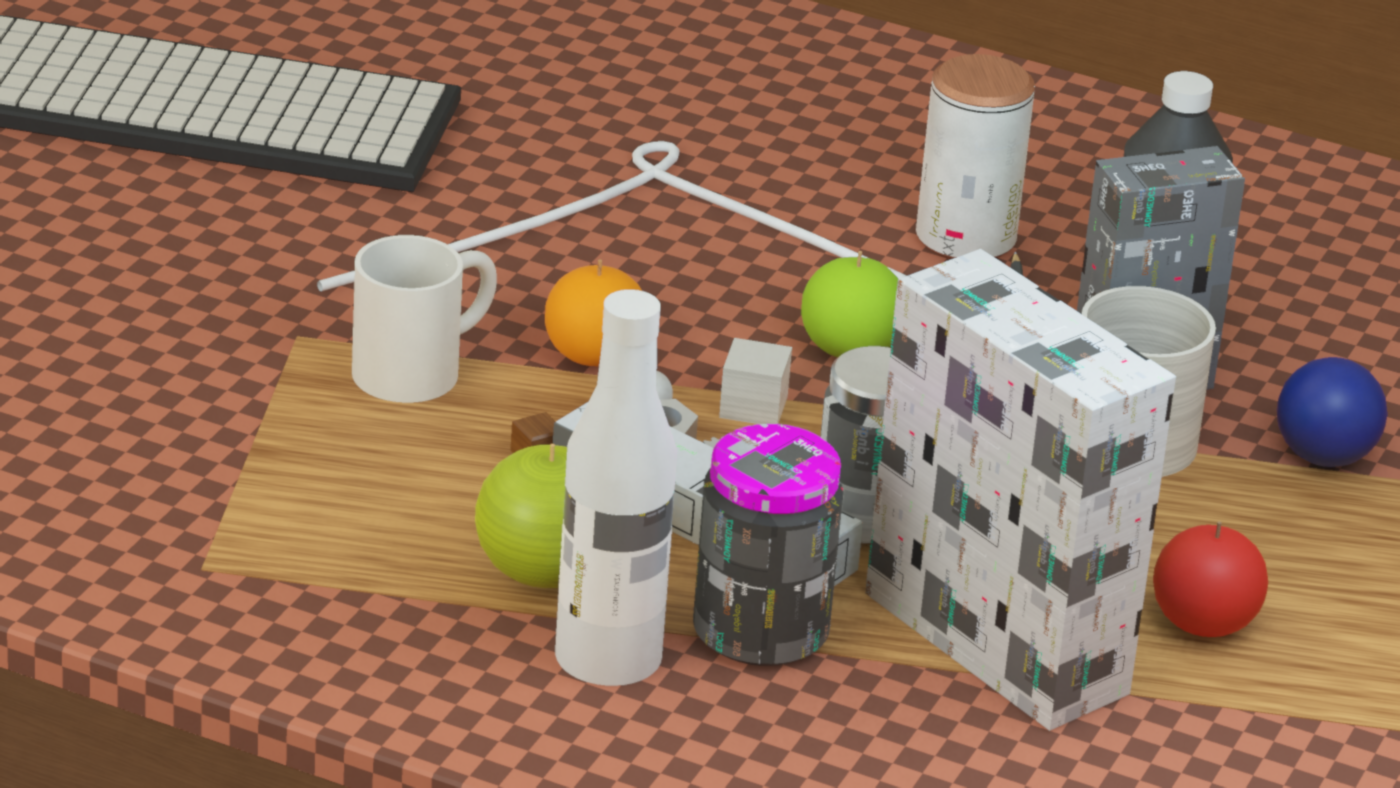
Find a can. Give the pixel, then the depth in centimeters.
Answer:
(975, 156), 288.5 centimeters

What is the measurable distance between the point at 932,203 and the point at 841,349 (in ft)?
0.549

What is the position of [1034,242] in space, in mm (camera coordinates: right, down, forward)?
(219, -99, 2959)

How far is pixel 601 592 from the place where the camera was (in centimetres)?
248.1

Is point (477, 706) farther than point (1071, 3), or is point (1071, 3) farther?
point (1071, 3)

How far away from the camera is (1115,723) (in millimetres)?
2517

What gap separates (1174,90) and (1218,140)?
47 millimetres

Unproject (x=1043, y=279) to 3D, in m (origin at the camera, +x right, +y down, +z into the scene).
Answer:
(0.222, -0.074, 2.919)

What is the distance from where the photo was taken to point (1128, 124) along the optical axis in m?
3.102

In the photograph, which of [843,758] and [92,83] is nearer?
[843,758]

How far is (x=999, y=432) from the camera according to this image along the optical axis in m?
2.460

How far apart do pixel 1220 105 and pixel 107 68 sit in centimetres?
231.2

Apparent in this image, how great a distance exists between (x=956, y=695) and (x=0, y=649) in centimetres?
53.7

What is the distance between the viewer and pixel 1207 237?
275.2 cm

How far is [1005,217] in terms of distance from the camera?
2918mm

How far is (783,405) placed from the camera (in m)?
2.765

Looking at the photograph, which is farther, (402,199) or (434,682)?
(402,199)

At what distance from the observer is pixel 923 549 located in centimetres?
254.7
